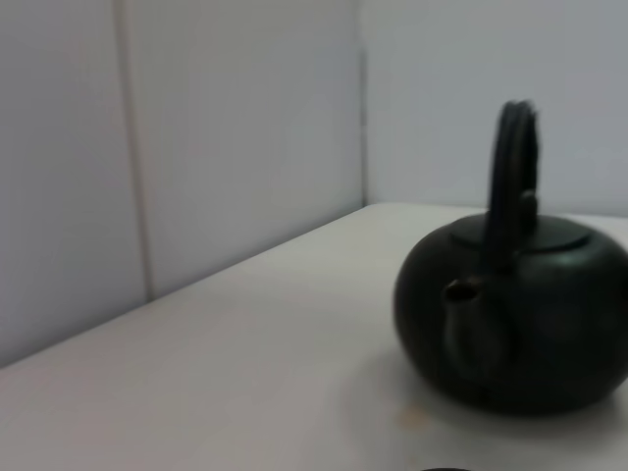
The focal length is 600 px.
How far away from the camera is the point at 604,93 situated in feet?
2.17

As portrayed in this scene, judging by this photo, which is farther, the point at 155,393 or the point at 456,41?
the point at 456,41

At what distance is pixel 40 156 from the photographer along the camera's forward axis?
41.5 cm

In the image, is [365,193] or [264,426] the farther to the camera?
[365,193]

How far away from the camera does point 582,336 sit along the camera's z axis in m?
0.28

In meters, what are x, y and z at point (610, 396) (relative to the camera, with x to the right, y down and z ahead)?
(0.162, 0.085, 0.323)

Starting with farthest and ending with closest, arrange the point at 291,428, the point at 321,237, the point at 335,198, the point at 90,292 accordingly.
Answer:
the point at 335,198
the point at 321,237
the point at 90,292
the point at 291,428

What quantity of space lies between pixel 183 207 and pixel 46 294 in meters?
0.14

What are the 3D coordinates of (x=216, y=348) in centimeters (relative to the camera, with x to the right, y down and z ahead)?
(-6.3, 7.7, 41.2)

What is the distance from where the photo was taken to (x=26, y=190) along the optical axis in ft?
1.34

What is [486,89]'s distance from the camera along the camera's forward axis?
0.72 m

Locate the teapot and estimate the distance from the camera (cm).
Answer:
[520,325], 27.5 cm

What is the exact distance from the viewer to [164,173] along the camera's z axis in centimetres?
51.0

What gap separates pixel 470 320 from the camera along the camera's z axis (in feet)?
0.81

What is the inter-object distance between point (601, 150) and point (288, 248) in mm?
371

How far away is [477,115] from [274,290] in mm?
377

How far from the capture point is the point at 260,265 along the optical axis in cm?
58.9

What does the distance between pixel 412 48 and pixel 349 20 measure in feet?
0.28
